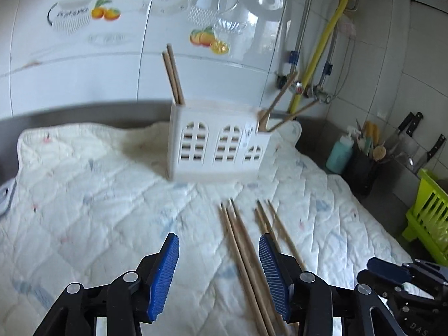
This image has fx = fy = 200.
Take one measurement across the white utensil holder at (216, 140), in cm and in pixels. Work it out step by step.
True span ≈ 15.4 cm
Edges: (217, 181), (220, 102)
Span in pixels = √((220 − 217)² + (181 − 102)²) = 79 px
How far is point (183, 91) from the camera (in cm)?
42.9
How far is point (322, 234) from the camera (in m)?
0.322
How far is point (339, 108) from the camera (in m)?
0.606
